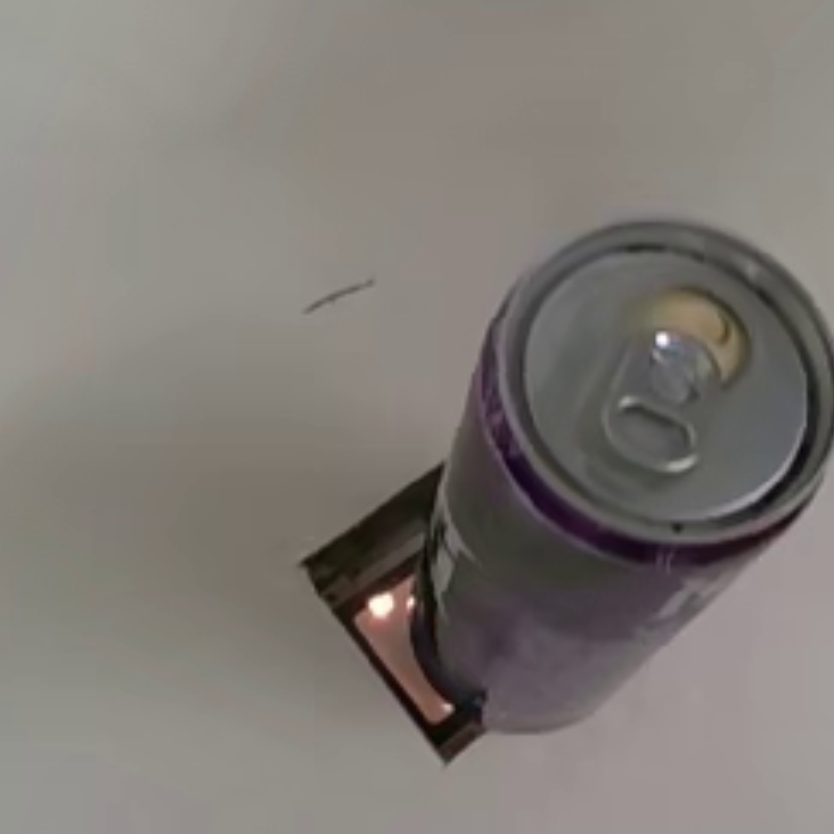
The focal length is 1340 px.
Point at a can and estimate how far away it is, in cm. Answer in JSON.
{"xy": [627, 476], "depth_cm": 19.5}
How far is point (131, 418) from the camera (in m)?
0.339
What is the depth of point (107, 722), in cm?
30.5
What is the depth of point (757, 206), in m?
0.398
